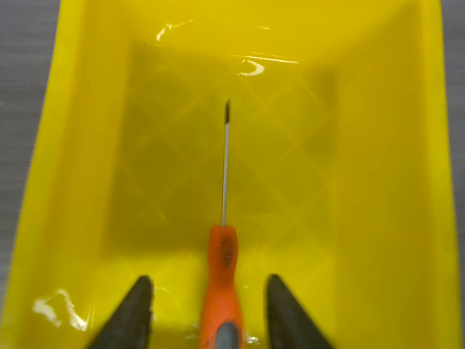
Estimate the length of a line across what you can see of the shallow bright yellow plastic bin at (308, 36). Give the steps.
Physical span ≈ 17.4 cm
Edges: (32, 163), (449, 163)
Span in pixels = 449 - 32 = 417 px
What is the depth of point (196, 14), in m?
0.147
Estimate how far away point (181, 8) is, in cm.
14.4
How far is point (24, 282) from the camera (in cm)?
8.8
